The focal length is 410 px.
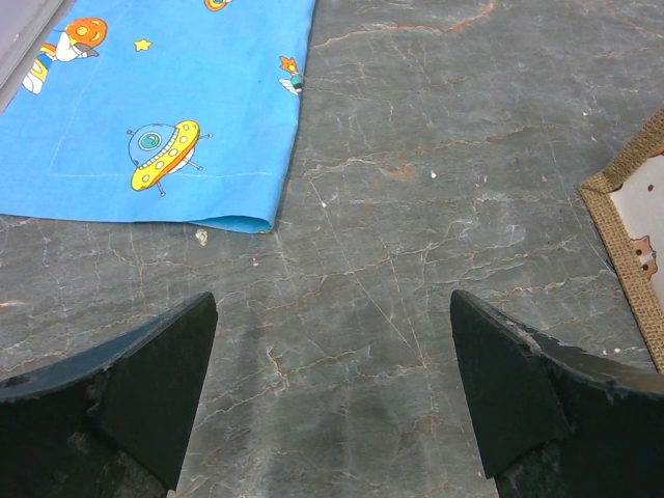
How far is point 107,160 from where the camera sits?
0.779ft

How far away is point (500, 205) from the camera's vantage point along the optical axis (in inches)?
9.58

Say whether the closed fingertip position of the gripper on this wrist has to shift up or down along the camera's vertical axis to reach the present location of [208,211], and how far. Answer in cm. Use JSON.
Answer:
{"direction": "up", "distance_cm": 3.9}

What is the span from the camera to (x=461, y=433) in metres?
0.181

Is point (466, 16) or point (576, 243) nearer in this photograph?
point (576, 243)

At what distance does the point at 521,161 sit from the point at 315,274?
0.511ft

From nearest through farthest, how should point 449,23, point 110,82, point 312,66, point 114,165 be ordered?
point 114,165 < point 110,82 < point 312,66 < point 449,23

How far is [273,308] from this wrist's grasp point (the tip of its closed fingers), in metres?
0.064

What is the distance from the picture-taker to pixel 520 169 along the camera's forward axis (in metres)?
0.258

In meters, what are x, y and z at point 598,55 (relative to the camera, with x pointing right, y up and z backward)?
(0.208, 0.155, -0.321)

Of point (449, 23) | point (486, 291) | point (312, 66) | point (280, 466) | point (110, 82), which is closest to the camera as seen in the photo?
point (280, 466)

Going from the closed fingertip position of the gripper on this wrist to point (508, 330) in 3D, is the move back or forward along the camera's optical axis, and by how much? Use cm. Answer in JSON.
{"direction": "back", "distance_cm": 5.0}

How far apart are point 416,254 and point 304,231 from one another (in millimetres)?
63

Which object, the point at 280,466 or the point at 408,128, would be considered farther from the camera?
the point at 408,128

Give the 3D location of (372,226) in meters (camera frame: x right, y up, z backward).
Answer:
(0.020, 0.012, -0.231)

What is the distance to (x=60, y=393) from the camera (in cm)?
7.2

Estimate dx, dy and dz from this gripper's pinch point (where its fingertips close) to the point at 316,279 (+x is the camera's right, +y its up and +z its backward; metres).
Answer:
(-0.009, 0.003, -0.064)

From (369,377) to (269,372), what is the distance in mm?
47

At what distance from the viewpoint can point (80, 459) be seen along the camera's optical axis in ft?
0.250

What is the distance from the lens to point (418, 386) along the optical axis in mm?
190

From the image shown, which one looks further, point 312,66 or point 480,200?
point 312,66

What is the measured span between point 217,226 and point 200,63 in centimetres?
12.7

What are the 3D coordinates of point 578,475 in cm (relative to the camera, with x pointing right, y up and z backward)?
(4.0, -3.8, -6.7)

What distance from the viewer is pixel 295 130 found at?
25.2cm

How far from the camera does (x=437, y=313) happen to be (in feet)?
0.682

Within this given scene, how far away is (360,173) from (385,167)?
0.017m

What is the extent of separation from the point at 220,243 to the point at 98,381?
0.467 ft
